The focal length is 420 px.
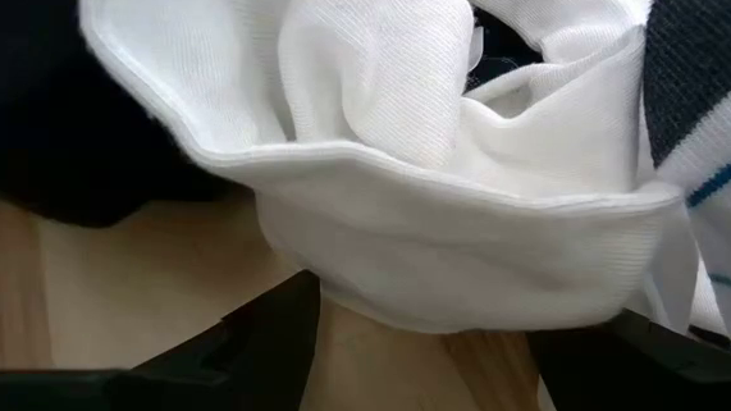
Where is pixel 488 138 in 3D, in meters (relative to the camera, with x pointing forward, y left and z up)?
(0.071, -0.021, 0.011)

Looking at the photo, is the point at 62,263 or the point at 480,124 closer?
the point at 480,124

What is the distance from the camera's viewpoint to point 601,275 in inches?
2.51

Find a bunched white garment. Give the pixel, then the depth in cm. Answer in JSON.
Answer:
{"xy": [453, 241], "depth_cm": 6.8}

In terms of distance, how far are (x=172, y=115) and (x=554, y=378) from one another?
0.090 metres

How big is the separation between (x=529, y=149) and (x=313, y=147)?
0.036 m

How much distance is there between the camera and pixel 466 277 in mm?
74

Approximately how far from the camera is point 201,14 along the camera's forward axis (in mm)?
73

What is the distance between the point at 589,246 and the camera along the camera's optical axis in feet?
0.202

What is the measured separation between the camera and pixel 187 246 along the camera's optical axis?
126 millimetres

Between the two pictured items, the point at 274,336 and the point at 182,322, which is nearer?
the point at 274,336

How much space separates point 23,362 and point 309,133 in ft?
0.330

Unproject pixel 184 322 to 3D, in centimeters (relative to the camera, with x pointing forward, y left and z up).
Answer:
(11.9, 5.2, -3.3)

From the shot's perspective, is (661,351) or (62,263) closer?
(661,351)

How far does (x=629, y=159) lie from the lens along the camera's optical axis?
0.063 metres

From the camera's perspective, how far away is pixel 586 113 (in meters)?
0.065

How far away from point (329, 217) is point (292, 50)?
3.0 centimetres

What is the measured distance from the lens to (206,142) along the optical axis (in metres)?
0.068
